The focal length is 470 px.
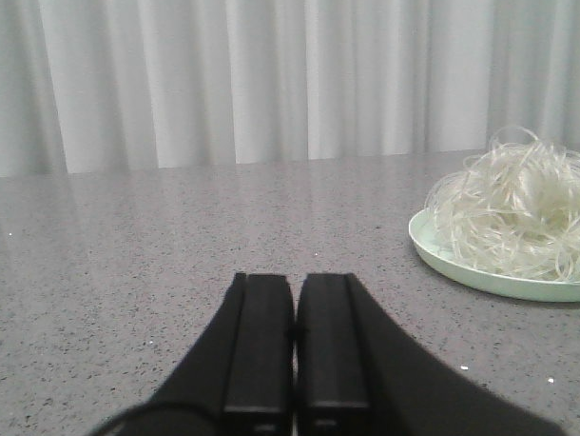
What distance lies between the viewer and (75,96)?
76.4 centimetres

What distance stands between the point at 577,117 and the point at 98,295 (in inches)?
31.79

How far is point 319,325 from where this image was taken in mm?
96

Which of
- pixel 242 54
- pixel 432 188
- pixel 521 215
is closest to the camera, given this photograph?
pixel 521 215

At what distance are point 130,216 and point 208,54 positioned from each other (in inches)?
13.02

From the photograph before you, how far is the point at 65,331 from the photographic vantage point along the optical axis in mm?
330

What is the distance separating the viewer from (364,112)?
793 mm

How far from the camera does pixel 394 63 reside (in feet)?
2.448

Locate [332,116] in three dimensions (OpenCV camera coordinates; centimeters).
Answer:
(7.2, -17.1, 78.1)

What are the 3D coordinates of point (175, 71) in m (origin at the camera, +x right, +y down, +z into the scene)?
(-0.187, -0.238, 0.756)

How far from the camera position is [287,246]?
446 millimetres

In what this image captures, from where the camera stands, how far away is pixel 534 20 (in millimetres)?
744

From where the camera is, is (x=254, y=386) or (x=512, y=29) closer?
(x=254, y=386)

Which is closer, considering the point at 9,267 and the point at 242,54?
the point at 9,267

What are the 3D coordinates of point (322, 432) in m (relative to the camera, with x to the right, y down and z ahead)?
(0.005, 0.034, 0.077)

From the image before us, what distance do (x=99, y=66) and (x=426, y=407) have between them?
0.815 m

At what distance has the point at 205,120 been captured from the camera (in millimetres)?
796

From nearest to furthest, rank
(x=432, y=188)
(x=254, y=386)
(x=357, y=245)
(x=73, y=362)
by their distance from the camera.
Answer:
1. (x=254, y=386)
2. (x=73, y=362)
3. (x=357, y=245)
4. (x=432, y=188)

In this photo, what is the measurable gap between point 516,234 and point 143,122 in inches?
25.04

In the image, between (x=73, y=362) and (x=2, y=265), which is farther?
(x=2, y=265)

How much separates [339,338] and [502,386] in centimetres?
19.9

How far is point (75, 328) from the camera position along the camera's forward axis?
33.2 cm

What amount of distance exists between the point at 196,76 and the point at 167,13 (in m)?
0.102
